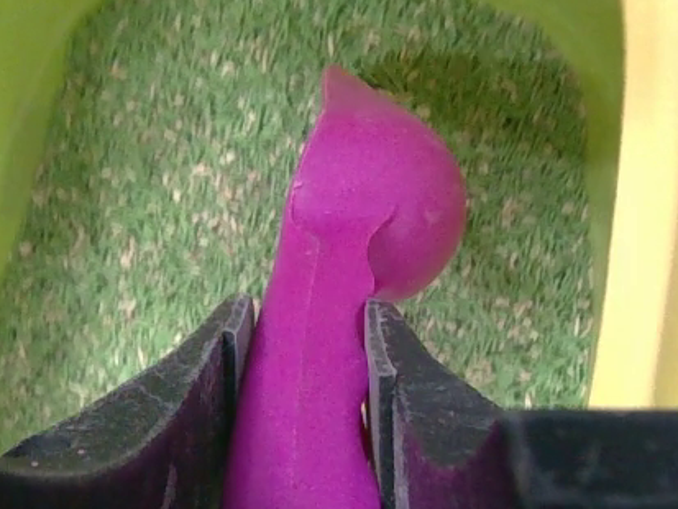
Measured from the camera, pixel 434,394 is 96 mm away.
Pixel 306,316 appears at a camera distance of 138 mm.
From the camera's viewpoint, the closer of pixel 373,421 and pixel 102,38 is pixel 373,421.
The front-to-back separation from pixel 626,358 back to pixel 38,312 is 157 mm.
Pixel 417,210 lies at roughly 179 mm from the camera.
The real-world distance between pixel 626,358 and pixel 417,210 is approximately 59 mm.
